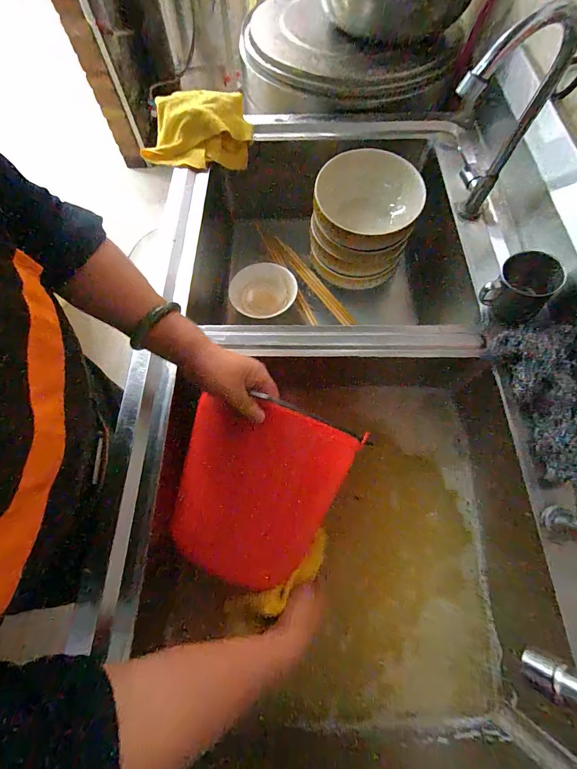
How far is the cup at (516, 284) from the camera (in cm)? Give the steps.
Edges: (551, 255), (489, 322)
Actual span ≈ 12.6 cm
Apparent span = √((551 − 489)² + (322 − 255)²) = 91 px
Focal length ≈ 340 px
Distance from the camera = focal length × actual span ÷ apparent span = 340 × 12.6 ÷ 91 = 47.1 cm
